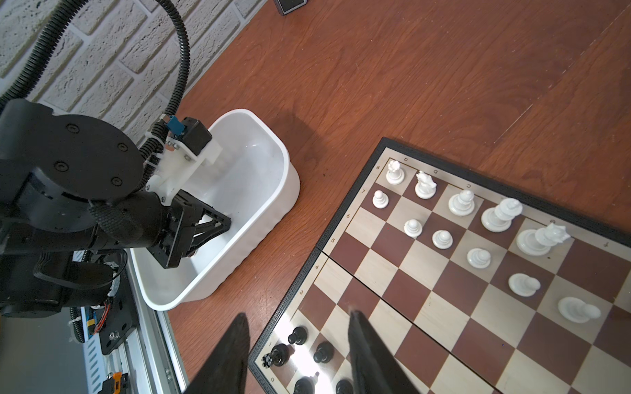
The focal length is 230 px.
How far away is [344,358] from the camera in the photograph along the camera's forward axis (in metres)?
0.226

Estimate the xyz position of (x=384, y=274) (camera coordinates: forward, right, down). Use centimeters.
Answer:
(23.6, 6.6, 7.1)

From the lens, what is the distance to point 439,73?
11.94 inches

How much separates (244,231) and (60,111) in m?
0.518

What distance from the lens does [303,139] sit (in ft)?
1.127

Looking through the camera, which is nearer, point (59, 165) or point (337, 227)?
point (59, 165)

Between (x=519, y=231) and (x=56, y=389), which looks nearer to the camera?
(x=519, y=231)

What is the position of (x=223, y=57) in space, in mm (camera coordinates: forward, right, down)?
(489, -204, -288)

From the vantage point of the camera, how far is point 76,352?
1.191ft

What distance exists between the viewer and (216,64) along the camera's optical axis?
49.0cm

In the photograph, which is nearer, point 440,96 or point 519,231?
point 519,231

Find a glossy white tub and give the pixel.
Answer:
(267,220)

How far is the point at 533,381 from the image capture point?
0.183 m

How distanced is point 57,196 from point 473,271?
1.006ft

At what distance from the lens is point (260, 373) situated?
24.9 cm

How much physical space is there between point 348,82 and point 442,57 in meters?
0.122

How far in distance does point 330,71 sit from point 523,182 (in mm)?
278

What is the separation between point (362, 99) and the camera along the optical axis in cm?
33.0
